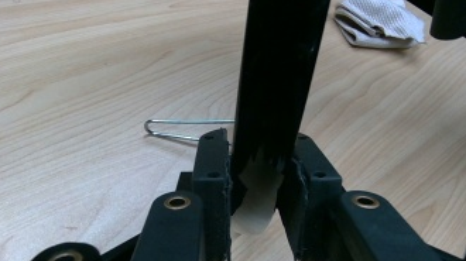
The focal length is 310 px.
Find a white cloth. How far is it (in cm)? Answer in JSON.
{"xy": [380, 26], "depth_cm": 33.6}
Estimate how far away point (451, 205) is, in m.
0.237
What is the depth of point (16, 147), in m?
0.182
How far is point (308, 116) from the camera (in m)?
0.261
